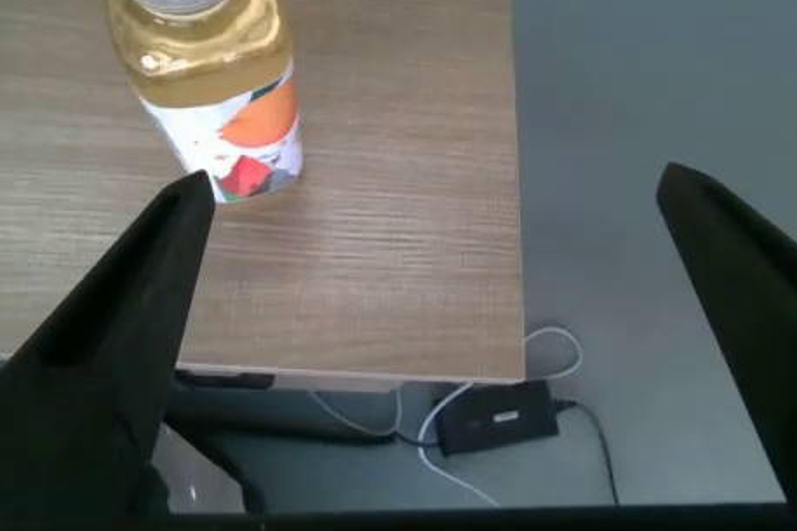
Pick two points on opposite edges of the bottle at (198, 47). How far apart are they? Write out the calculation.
Real size ≈ 5.6 cm
Edges: (122, 60), (289, 32)
Size in the image = √((289 - 122)² + (60 - 32)²) = 169 px
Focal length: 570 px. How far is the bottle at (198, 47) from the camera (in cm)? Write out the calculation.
Depth = focal length × real size / size in the image = 570 × 5.6 / 169 = 18.9 cm
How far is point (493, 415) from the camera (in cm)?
83.8
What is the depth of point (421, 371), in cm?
30.8
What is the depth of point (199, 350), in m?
0.30
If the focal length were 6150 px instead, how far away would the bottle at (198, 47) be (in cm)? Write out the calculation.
Depth = focal length × real size / size in the image = 6150 × 5.6 / 169 = 203.8 cm
